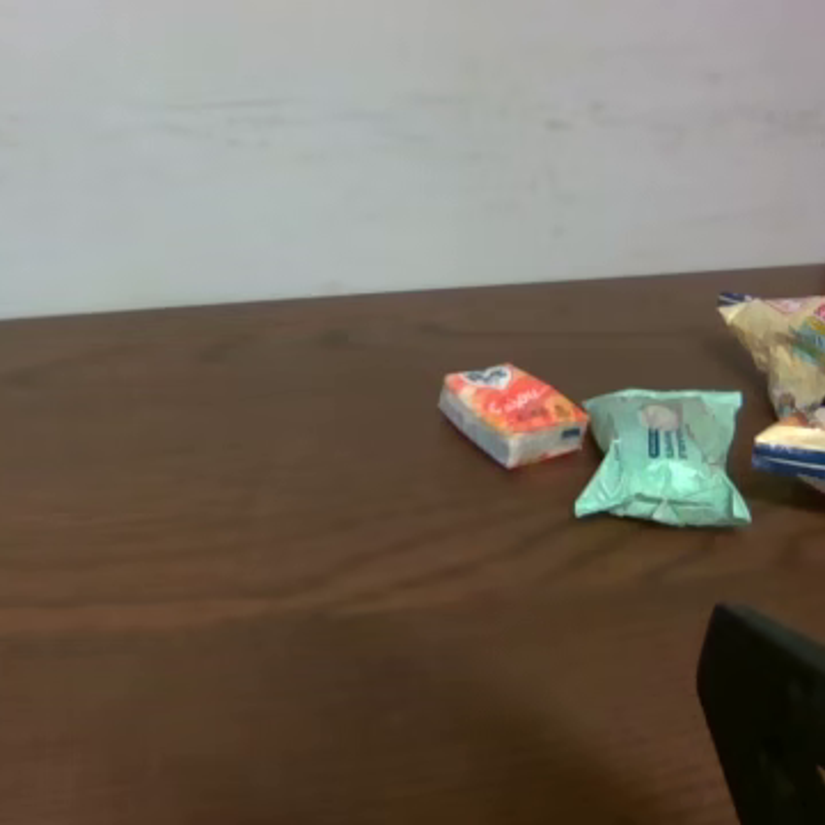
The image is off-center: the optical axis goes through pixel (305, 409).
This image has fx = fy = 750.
Report x, y, z in centimeters for the packet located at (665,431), relative to the camera, with axes x right, y down, z forward.
18.5, 1.2, 38.1

